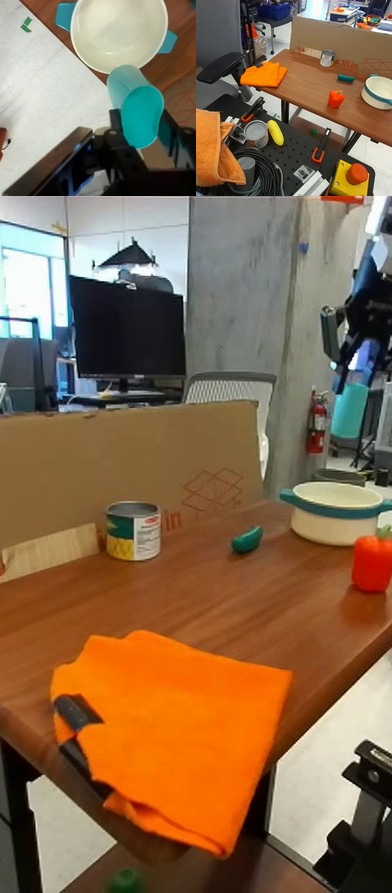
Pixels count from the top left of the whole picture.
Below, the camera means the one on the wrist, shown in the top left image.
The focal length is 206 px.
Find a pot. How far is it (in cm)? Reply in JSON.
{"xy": [117, 30], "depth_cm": 32.1}
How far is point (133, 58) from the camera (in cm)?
32.2
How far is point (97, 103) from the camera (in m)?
1.39
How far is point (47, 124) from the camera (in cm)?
146.1
